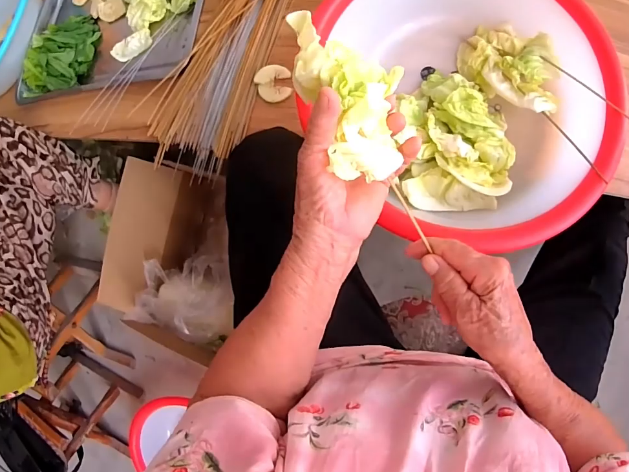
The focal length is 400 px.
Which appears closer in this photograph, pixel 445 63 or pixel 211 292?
pixel 445 63

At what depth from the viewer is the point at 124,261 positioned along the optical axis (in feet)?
2.40

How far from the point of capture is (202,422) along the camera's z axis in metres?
0.27

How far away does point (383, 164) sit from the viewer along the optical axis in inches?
11.70

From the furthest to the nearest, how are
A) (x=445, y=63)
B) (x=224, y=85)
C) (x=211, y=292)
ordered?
(x=211, y=292), (x=224, y=85), (x=445, y=63)

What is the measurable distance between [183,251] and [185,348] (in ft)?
0.77

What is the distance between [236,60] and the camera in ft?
1.79

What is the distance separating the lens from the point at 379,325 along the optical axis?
44.6 cm

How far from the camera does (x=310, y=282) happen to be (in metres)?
0.31

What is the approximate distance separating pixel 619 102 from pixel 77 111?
34.05 inches

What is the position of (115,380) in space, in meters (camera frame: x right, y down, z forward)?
(-0.540, 0.393, 0.929)

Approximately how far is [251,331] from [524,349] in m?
0.22

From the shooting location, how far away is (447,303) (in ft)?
0.94

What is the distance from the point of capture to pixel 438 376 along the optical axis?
0.33 meters

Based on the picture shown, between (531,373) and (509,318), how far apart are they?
0.05 meters

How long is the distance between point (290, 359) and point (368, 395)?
71mm

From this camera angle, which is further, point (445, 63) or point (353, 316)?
point (445, 63)

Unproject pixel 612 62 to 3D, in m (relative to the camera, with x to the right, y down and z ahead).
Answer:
(0.332, -0.191, 0.320)

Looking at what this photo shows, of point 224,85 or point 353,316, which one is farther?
point 224,85

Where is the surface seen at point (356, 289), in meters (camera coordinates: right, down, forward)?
(0.047, 0.060, 0.442)

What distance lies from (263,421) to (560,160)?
0.45m

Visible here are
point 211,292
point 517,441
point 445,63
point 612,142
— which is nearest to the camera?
point 517,441

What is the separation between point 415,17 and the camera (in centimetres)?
46.8
